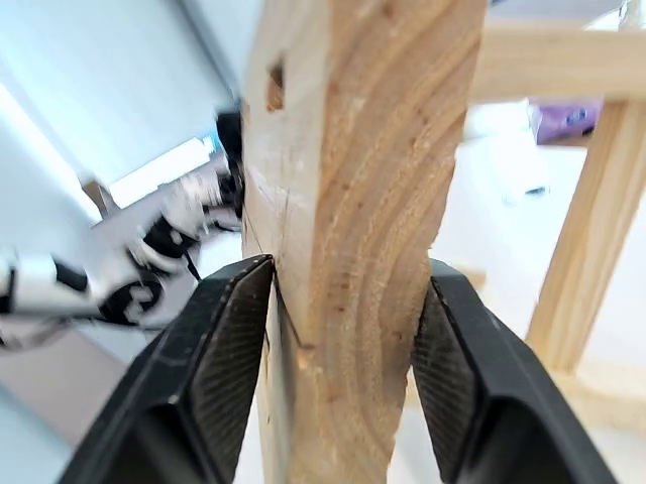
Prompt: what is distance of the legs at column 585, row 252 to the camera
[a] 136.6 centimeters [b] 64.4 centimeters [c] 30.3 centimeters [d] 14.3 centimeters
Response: d

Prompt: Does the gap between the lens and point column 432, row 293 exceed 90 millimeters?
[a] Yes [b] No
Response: b

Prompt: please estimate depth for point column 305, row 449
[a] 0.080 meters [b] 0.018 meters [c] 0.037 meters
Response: a

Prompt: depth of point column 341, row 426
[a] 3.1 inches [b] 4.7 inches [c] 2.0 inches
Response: a

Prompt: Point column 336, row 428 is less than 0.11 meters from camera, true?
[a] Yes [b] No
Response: a

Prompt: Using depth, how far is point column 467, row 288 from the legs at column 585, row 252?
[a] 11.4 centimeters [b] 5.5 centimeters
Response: a

